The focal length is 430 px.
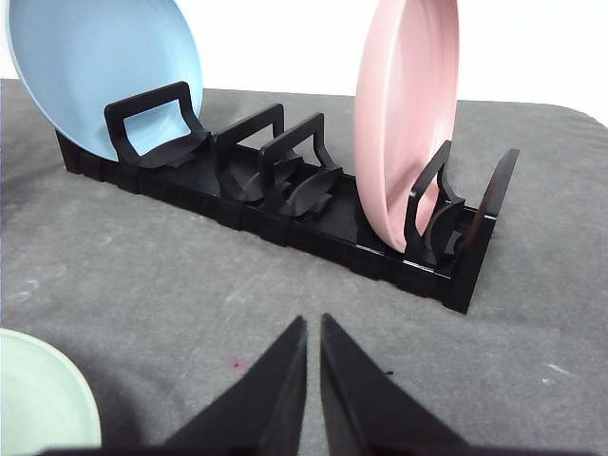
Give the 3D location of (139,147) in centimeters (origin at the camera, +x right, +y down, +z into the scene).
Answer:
(-17.1, -7.8, 42.6)

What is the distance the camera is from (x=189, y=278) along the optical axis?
0.310 m

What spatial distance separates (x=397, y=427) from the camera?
6.2cm

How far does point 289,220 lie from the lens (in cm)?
34.0

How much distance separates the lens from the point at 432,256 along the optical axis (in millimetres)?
310

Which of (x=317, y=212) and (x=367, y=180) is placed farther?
(x=317, y=212)

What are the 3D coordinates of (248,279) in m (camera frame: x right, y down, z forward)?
(-0.047, 0.039, 0.313)

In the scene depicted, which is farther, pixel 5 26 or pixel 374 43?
pixel 5 26

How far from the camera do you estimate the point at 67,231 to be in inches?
13.77

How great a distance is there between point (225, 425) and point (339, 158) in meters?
0.449

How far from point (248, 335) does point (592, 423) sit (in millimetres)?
198

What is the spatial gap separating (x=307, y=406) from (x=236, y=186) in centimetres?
19.8

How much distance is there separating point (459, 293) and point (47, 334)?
26.1 centimetres

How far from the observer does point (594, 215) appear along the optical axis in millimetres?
415

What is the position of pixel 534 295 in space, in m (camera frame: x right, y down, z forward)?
(0.161, 0.050, 0.314)

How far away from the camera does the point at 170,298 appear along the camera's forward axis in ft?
0.960

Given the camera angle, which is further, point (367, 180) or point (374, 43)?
point (367, 180)

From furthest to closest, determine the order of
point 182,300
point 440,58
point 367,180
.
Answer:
point 440,58, point 182,300, point 367,180

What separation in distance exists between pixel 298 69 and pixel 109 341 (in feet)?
1.744

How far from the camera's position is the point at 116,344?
0.258 meters

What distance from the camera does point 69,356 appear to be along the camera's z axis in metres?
0.249

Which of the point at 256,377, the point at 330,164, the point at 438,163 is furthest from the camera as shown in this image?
the point at 330,164

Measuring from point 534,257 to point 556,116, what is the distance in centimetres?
39.7
